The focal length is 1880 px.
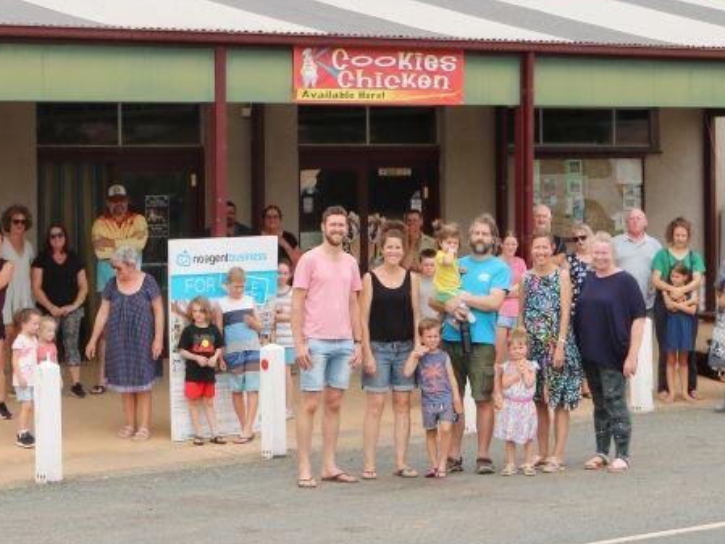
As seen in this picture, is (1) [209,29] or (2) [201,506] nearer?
(2) [201,506]

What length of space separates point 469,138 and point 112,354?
8.10 metres

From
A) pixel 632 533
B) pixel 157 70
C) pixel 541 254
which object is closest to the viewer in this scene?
pixel 632 533

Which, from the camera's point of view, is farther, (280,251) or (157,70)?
(280,251)

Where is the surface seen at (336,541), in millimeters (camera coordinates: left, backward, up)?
(146, -10540, -1496)

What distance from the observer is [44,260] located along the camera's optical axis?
15935mm

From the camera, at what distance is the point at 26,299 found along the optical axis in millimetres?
16288

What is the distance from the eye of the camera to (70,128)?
60.8 feet

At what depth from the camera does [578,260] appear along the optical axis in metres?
13.3

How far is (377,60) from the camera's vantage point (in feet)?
52.9

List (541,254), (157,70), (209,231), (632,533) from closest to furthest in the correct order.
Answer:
1. (632,533)
2. (541,254)
3. (157,70)
4. (209,231)

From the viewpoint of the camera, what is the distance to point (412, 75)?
16433 mm

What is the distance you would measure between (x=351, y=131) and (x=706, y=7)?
5.60 meters

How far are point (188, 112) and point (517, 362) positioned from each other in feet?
24.8

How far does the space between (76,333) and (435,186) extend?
20.1ft

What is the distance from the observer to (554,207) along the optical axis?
22.7m

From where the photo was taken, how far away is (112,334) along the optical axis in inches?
565

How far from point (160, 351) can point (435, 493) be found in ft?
9.87

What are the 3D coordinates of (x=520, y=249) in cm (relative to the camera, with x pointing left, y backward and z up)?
(-151, -1806, 22)

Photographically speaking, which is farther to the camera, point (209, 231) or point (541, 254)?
point (209, 231)

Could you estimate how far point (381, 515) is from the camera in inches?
448

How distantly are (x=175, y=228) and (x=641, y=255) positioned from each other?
499cm

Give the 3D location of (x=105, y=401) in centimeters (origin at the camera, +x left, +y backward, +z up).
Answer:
(228, -1669, -115)
